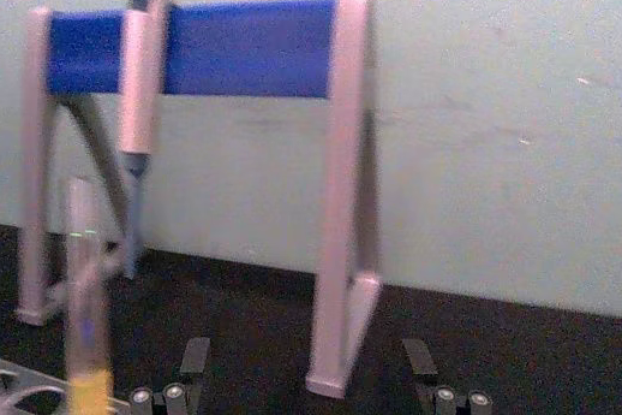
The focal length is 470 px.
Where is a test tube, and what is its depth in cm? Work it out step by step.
Position in the image: (88, 366)
Endpoints: (67, 334), (107, 332)
Size in the image = √((107 - 67)² + (334 - 332)²) = 40 px
True size ≈ 1.8 cm
Distance = focal length · true size / size in the image = 470 · 1.8 / 40 = 21.1 cm
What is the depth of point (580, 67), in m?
0.374
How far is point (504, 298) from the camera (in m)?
0.452
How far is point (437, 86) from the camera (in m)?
0.413
